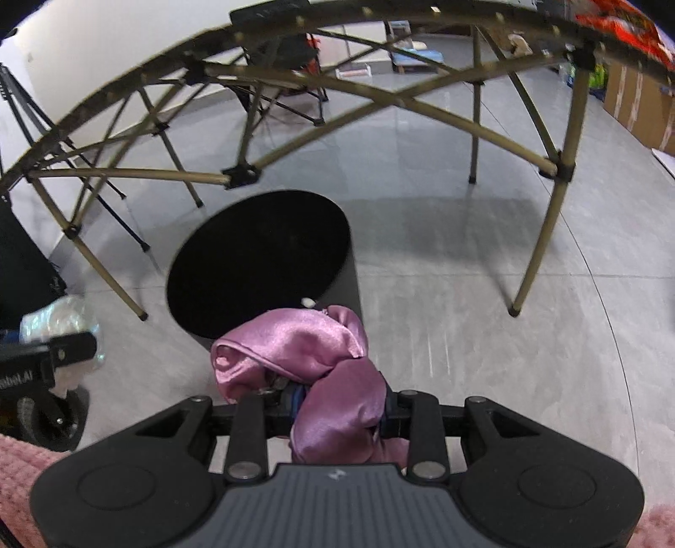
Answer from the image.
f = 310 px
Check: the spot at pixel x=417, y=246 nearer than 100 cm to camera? Yes.
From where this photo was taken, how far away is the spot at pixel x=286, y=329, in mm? About 123 mm from the camera.
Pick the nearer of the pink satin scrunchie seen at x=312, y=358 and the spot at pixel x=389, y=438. The spot at pixel x=389, y=438, by the look of it.
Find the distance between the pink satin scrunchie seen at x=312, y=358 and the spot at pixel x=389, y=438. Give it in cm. They're about 4.4 cm apart.
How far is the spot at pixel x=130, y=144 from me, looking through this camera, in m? About 0.307 m.
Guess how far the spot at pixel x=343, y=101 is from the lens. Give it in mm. 1249 mm or so.
